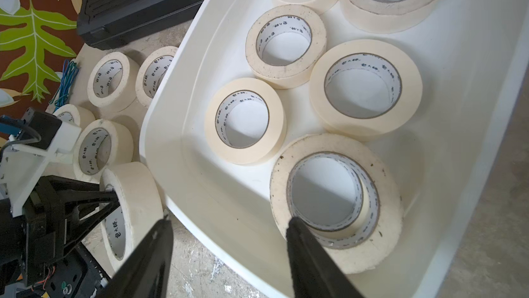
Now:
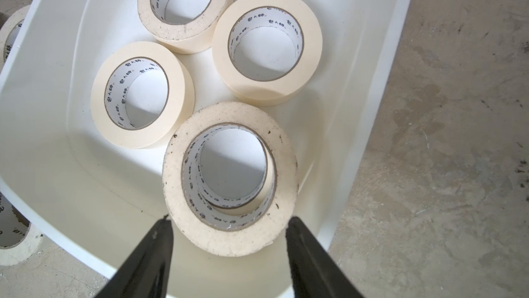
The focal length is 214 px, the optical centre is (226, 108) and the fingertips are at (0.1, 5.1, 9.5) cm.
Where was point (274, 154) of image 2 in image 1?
[377, 185]
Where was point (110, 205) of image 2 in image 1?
[214, 208]
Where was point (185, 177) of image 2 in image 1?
[288, 193]
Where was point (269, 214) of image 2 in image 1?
[372, 240]
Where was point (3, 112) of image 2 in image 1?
[152, 124]
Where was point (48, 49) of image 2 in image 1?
[181, 81]
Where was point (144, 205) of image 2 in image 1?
[239, 214]
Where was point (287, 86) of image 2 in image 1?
[385, 125]
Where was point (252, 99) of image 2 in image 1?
[347, 133]
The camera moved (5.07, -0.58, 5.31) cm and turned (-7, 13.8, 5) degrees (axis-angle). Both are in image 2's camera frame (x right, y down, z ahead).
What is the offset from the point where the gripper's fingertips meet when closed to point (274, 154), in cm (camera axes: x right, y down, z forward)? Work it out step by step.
In image 1: (377, 185)
Lens distortion: small
Corrected for the turn = (377, 185) rotated by (7, -13.8, -5) degrees = (311, 140)
Disparity in x = 311 - 274 = 37 px
Pixels from centre = 311 - 226 = 85 px
Depth = (focal length · move right - pixels from centre · move ahead) / disparity = (214 · 5.07 - 85 · 5.31) / 37 = (1084.98 - 451.35) / 37 = 633.63 / 37 = 17.1 cm
Right of the camera ≈ 3.8 cm
Down from the camera ≈ 3.4 cm
From the fingertips = (right, down, depth) - fingertips = (3.8, 3.4, 17.1) - (0.1, 5.1, 9.5) = (3.7, -1.7, 7.6) cm
Would the fingertips close on that exact spot? no
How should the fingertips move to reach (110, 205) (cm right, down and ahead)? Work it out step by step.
In image 1: (214, 208)
Lens distortion: small
Corrected for the turn = (214, 208) rotated by (7, -13.8, -5) degrees = (170, 184)
Disparity in x = 170 - 110 = 60 px
Pixels from centre = 170 - 226 = -56 px
Depth = (focal length · move right - pixels from centre · move ahead) / disparity = (214 · 5.07 - (-56) · 5.31) / 60 = (1084.98 - (-297.36)) / 60 = 1382.34 / 60 = 23.0 cm
Right of the camera ≈ -12.5 cm
Down from the camera ≈ 9.8 cm
From the fingertips = (right, down, depth) - fingertips = (-12.5, 9.8, 23.0) - (0.1, 5.1, 9.5) = (-12.6, 4.7, 13.5) cm
Would the fingertips close on that exact spot? no
